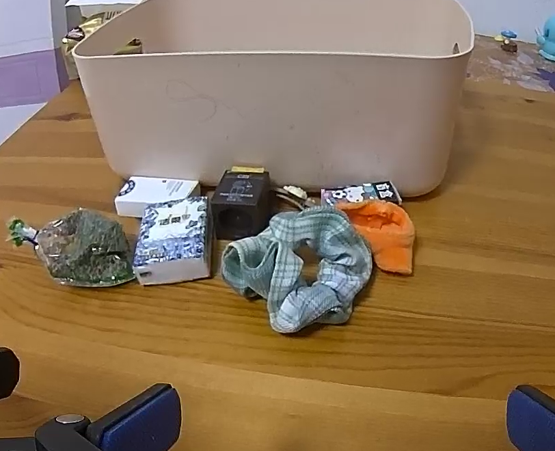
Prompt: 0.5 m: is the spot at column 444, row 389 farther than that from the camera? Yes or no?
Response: no

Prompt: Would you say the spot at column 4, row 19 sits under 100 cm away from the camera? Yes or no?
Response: yes

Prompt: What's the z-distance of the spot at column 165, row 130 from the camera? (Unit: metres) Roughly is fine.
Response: That's 0.36 m.

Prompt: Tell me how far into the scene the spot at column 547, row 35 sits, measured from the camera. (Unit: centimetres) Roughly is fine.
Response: It's about 59 cm away.

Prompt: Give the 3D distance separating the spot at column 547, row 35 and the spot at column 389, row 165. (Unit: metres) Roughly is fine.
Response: Looks like 0.44 m.

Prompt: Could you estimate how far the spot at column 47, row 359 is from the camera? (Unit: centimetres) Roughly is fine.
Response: 28 cm or so.

